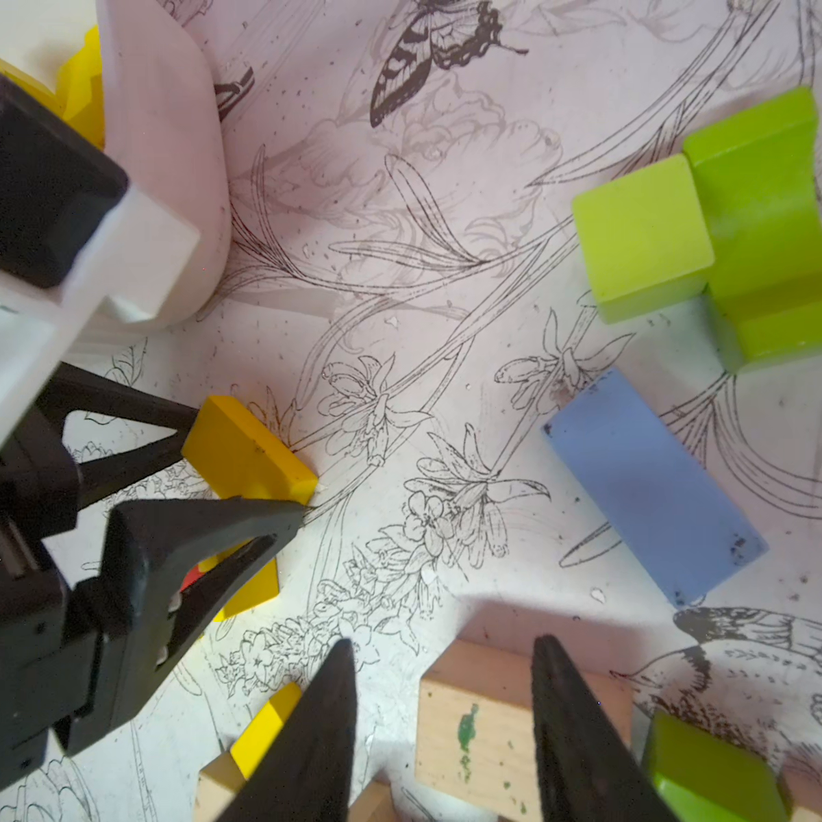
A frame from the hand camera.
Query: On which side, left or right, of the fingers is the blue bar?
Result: right
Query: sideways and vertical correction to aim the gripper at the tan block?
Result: right by 8 millimeters and down by 48 millimeters
